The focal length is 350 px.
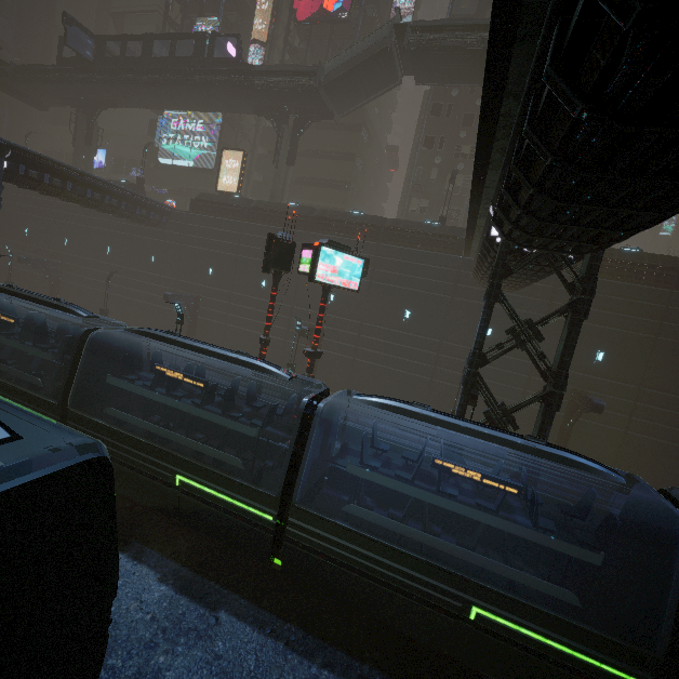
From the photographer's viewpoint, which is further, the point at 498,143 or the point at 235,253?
the point at 235,253

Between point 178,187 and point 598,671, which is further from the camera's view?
point 178,187

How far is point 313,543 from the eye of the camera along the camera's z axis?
8.80 meters

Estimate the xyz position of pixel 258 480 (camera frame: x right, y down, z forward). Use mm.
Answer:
(-2363, 4140, 10152)

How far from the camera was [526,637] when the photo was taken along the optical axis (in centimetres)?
730

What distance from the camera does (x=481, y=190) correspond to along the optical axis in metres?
12.0

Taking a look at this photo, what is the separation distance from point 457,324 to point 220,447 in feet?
61.7

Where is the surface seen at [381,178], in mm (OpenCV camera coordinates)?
(5653, -21789, 46984)

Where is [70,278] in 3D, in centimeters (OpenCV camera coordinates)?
(-2783, -633, 3595)

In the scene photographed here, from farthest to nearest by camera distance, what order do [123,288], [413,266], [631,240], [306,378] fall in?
1. [631,240]
2. [123,288]
3. [413,266]
4. [306,378]

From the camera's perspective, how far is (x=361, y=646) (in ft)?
29.2

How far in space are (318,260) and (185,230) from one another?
2308 centimetres

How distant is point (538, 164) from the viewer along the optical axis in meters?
5.88

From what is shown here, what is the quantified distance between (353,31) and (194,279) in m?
31.6

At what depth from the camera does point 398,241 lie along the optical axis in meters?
25.8

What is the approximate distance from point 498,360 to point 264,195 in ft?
104

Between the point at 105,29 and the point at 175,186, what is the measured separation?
30.9 m

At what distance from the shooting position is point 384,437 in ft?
66.8

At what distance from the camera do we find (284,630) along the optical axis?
8857 millimetres

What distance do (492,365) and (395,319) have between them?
24.5ft

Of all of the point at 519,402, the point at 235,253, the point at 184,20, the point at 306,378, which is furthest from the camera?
the point at 184,20

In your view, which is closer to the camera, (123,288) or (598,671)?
(598,671)

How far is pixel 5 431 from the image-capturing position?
425 centimetres
